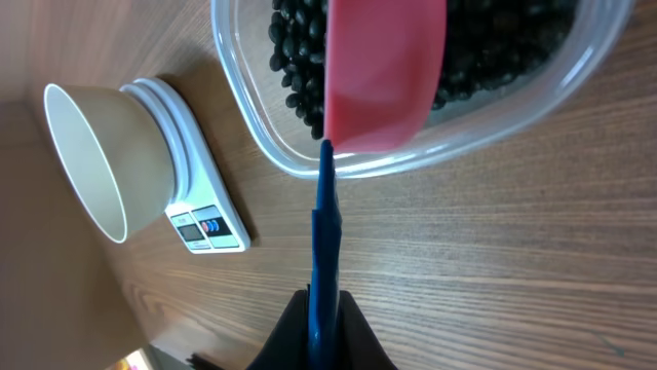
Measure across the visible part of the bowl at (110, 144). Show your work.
Physical span ≈ 13.7 cm
Edges: (83, 87), (147, 224)
Apparent span = √((147 - 83)² + (224 - 87)²) = 151 px
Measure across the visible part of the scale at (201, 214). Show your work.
Physical span ≈ 21.2 cm
Edges: (140, 79), (219, 252)
Apparent span = √((219 - 140)² + (252 - 79)²) = 190 px
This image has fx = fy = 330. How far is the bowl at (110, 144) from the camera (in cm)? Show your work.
Depth = focal length · physical span / apparent span = 330 · 13.7 / 151 = 29.9 cm
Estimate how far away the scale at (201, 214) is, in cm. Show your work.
Depth = focal length · physical span / apparent span = 330 · 21.2 / 190 = 36.8 cm
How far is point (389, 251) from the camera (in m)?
0.251
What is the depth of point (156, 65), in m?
0.372
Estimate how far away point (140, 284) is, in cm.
82.0
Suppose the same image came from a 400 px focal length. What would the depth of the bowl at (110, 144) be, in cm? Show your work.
Depth = focal length · physical span / apparent span = 400 · 13.7 / 151 = 36.3 cm
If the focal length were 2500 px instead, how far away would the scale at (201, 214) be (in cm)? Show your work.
Depth = focal length · physical span / apparent span = 2500 · 21.2 / 190 = 278.9 cm
